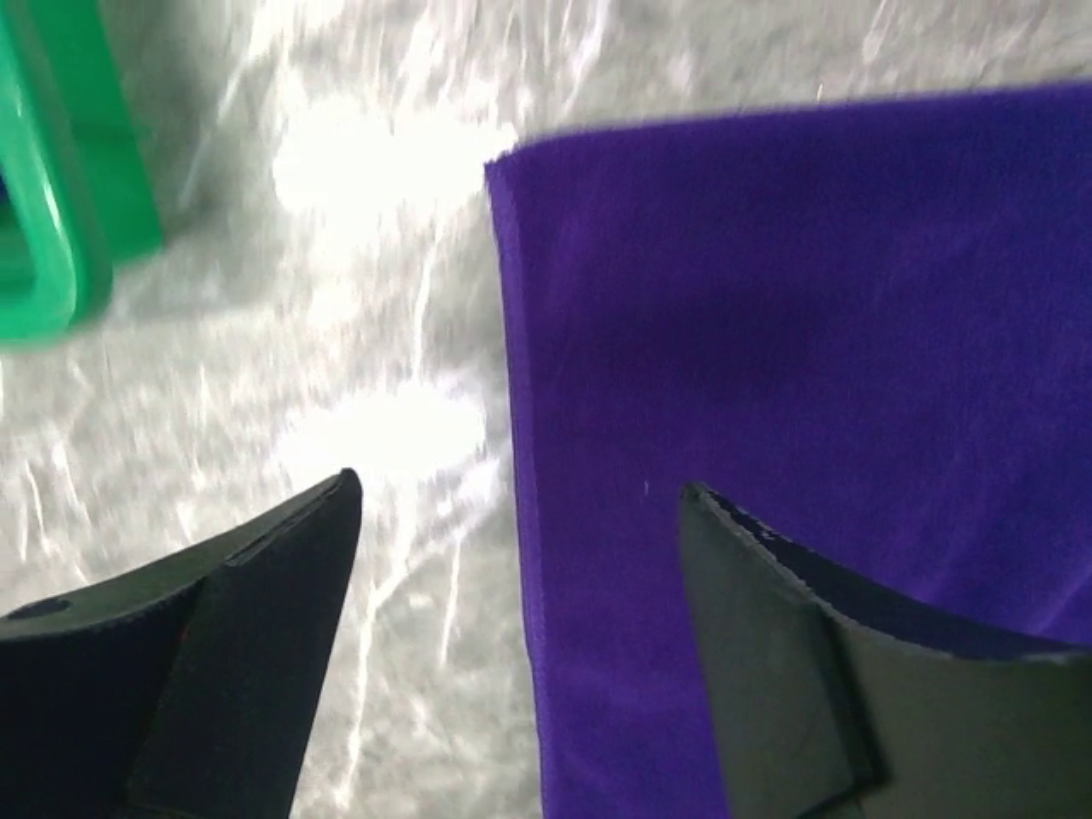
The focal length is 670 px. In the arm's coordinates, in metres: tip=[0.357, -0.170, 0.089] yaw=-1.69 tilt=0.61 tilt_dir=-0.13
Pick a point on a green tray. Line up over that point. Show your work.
Green tray: pixel (77, 205)
Where the gripper would land: (526, 407)
Error right in the picture ~ -0.100 m
Error up in the picture ~ 0.063 m
Picture right, in the arm's axes = (cos(yaw), sin(yaw)) = (cos(-1.69), sin(-1.69)) = (-0.119, -0.993)
Picture up, in the arm's axes = (-sin(yaw), cos(yaw)) = (0.993, -0.119)
Move = error right * picture right + error up * picture up = -0.100 * (-0.119, -0.993) + 0.063 * (0.993, -0.119) = (0.074, 0.092) m
New position = tip + move = (0.357, -0.170) + (0.074, 0.092) = (0.431, -0.078) m
Length of the move = sqrt(0.074**2 + 0.092**2) = 0.118 m
Already lined up (within 0.02 m)? 0.118 >= 0.02, so no
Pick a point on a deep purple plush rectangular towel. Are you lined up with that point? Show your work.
Deep purple plush rectangular towel: pixel (816, 314)
Where the gripper would land: (526, 407)
Error right in the picture ~ 0.090 m
Error up in the picture ~ 0.032 m
Picture right, in the arm's axes = (cos(yaw), sin(yaw)) = (cos(-1.69), sin(-1.69)) = (-0.119, -0.993)
Picture up, in the arm's axes = (-sin(yaw), cos(yaw)) = (0.993, -0.119)
Move = error right * picture right + error up * picture up = 0.090 * (-0.119, -0.993) + 0.032 * (0.993, -0.119) = (0.021, -0.093) m
New position = tip + move = (0.357, -0.170) + (0.021, -0.093) = (0.378, -0.263) m
Length of the move = sqrt(0.021**2 + (-0.093)**2) = 0.095 m
Lined up (within 0.02 m)? 0.095 >= 0.02, so no
